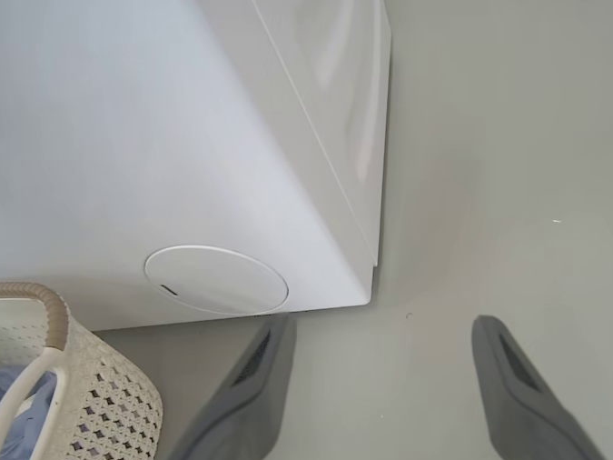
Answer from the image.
(1) Pixel <13, 353> — depth?
1. 443 millimetres
2. 871 millimetres
Solution: 1
(2) Pixel <5, 140> is how far from the camera?
1. 1120 millimetres
2. 677 millimetres
3. 247 millimetres
4. 409 millimetres
Solution: 3
(3) Of pixel <236, 439> and pixel <582, 122>, which sits deeper in the scene?
1. pixel <582, 122>
2. pixel <236, 439>
Solution: 1
(4) Does pixel <528, 272> or pixel <112, 27> sit farther from the camera?
1. pixel <528, 272>
2. pixel <112, 27>
Solution: 1
(5) What distance is pixel <341, 115> from the camera at?
1. 588 millimetres
2. 1806 millimetres
3. 336 millimetres
4. 1031 millimetres
Solution: 3
(6) Measure how far pixel <13, 353> and pixel <582, 122> are from each other.
1. 574 millimetres
2. 990 millimetres
Solution: 1
